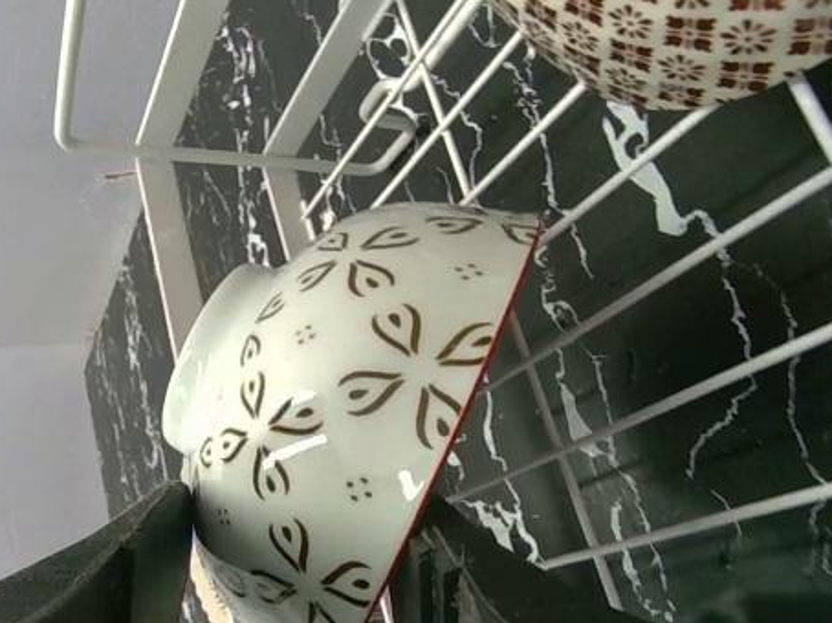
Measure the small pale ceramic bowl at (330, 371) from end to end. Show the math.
Actual size: about 8.4 cm
Endpoints: (225, 598), (405, 203)
Apparent size = sqrt((405 - 225)^2 + (598 - 203)^2) = 434 px
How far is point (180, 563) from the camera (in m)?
0.134
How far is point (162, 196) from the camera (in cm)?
26.7
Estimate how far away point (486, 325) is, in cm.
11.2
